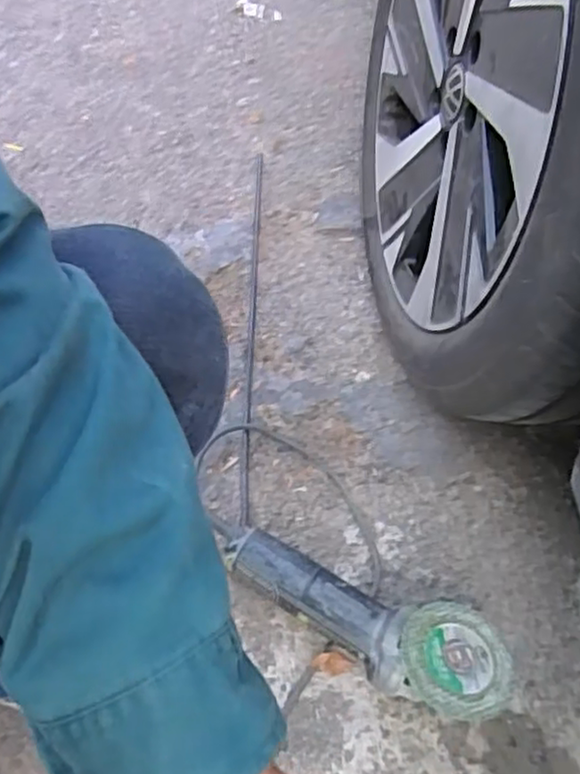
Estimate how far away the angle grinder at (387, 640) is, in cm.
66.6
